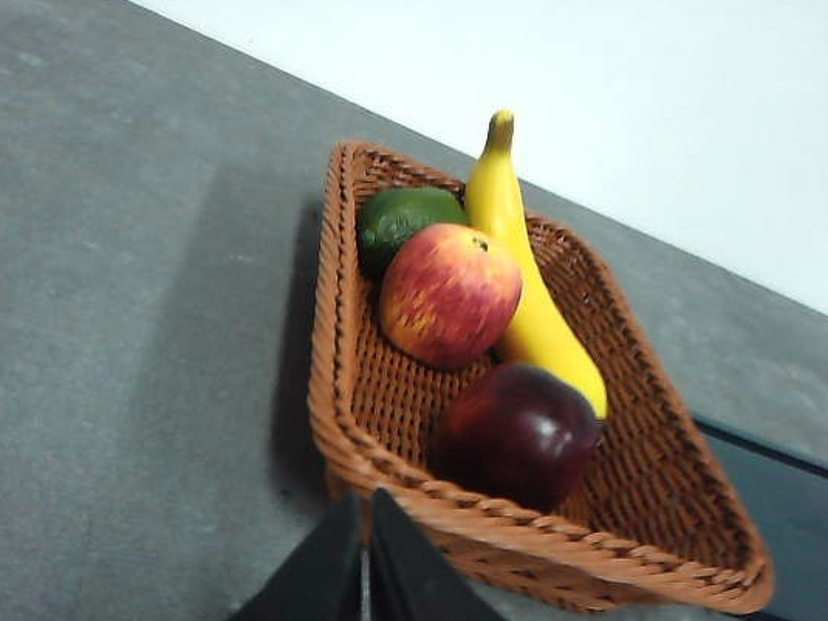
### Is the gripper's aim off the brown wicker basket @ (338, 434) by no more than 0.05m? Write 1 for yes and 0 for no.
1

### The dark maroon plum @ (522, 434) within 0.3m of the fingers' ends? Write 1 for yes and 0 for no.
1

### so is the green fruit @ (407, 216) left of the tool tip or what
Write 1 for yes and 0 for no.
0

